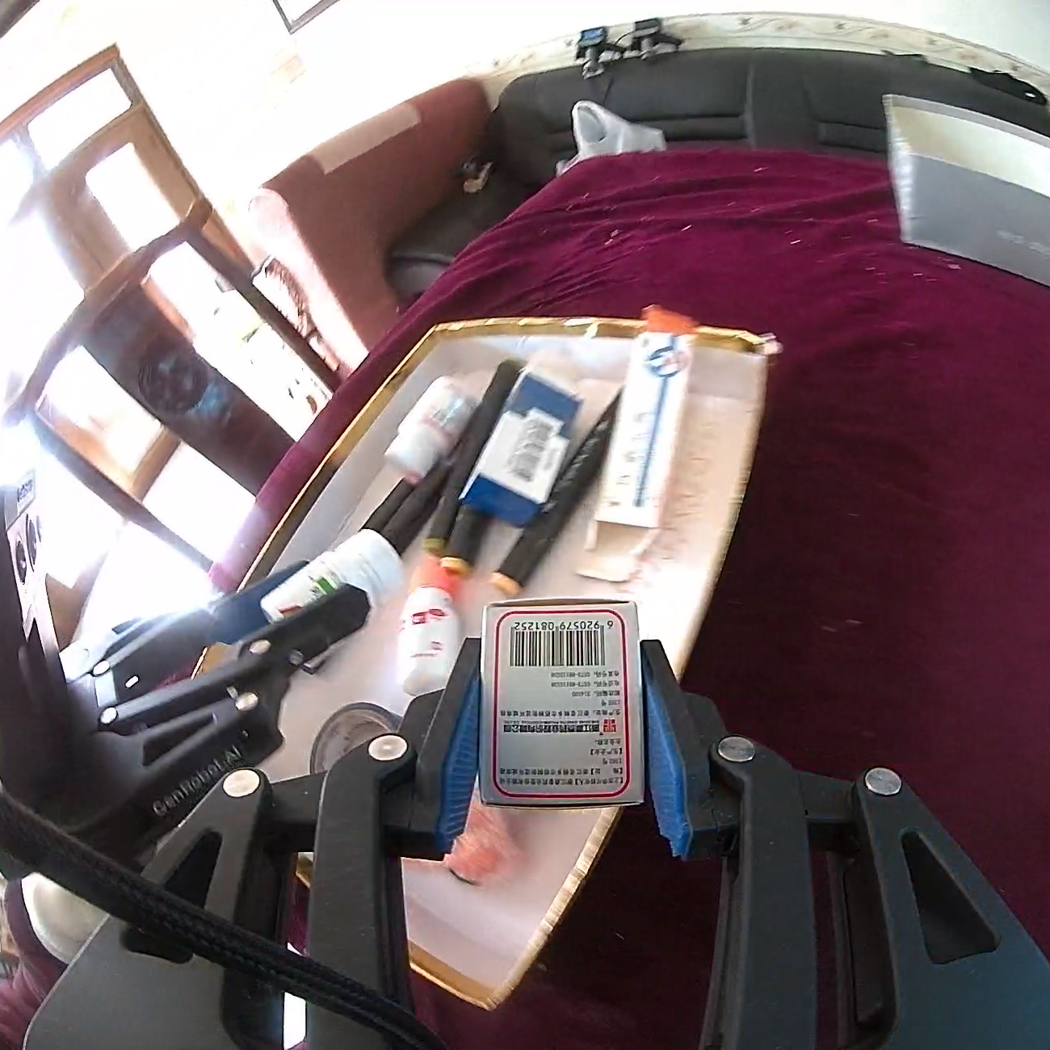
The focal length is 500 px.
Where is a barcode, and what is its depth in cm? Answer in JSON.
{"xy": [557, 649], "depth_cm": 10.6}
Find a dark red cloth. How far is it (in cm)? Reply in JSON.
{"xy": [948, 525], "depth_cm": 18.7}
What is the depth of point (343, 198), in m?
1.009
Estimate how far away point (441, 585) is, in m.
0.238
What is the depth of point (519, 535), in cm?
23.8
